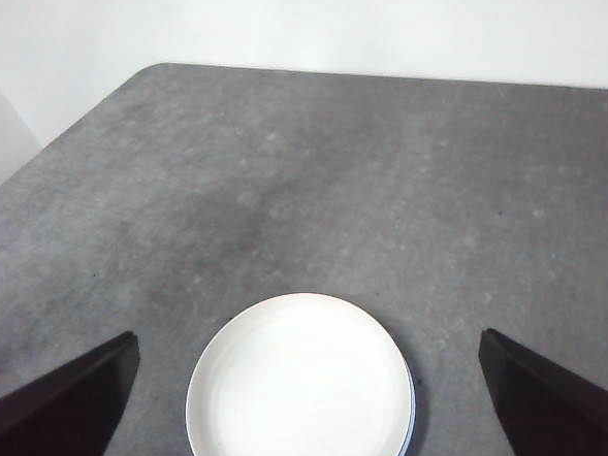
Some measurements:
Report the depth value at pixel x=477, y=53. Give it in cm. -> 72.1 cm
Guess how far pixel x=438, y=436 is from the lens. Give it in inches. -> 15.7 in
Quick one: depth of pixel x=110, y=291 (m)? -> 0.588 m
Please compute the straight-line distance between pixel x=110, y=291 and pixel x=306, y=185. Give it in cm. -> 29.0 cm
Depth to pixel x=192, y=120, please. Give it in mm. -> 831 mm
